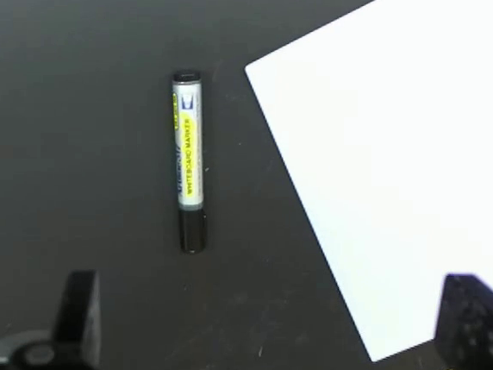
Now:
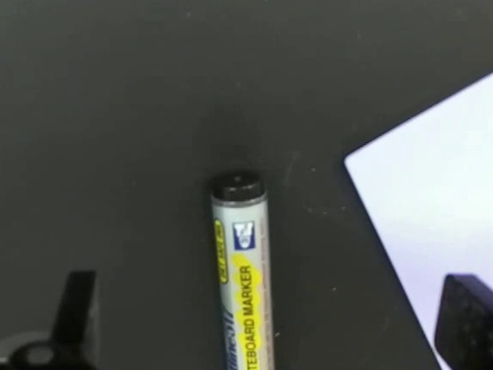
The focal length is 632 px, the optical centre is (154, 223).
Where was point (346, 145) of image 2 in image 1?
[248, 58]
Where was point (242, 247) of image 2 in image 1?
[186, 107]
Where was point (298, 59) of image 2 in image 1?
[221, 10]
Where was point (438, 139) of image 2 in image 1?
[296, 59]
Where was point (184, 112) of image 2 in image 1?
[160, 34]
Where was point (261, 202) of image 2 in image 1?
[198, 83]
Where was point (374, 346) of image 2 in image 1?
[262, 181]
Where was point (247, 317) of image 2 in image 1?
[187, 149]
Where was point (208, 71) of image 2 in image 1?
[174, 13]
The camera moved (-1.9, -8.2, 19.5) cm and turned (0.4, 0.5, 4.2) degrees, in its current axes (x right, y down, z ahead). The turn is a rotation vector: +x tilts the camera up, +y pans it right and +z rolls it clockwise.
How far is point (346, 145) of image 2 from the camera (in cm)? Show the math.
Same point in image 1: (248, 58)
Lens distortion: small
Corrected for the turn = (248, 58) rotated by (-0.4, -0.5, -4.2) degrees = (230, 57)
Shift in x = 230 - 346 = -116 px
Pixels from centre = 230 - 154 = 76 px
Depth = (focal length · move right - pixels from centre · move ahead) / shift = (632 · (-1.9) - 76 · 19.5) / (-116) = (-1200.8 - 1482) / (-116) = -2682.8 / (-116) = 23.1 cm
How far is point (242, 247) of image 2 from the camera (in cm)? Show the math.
Same point in image 1: (186, 107)
Lens distortion: small
Corrected for the turn = (186, 107) rotated by (-0.4, -0.5, -4.2) degrees = (172, 110)
Shift in y = 110 - 247 = -137 px
Pixels from centre = 110 - 223 = -113 px
Depth = (focal length · move down - pixels from centre · move ahead) / shift = (632 · (-8.2) - (-113) · 19.5) / (-137) = (-5182.4 - (-2203.5)) / (-137) = -2978.9 / (-137) = 21.7 cm
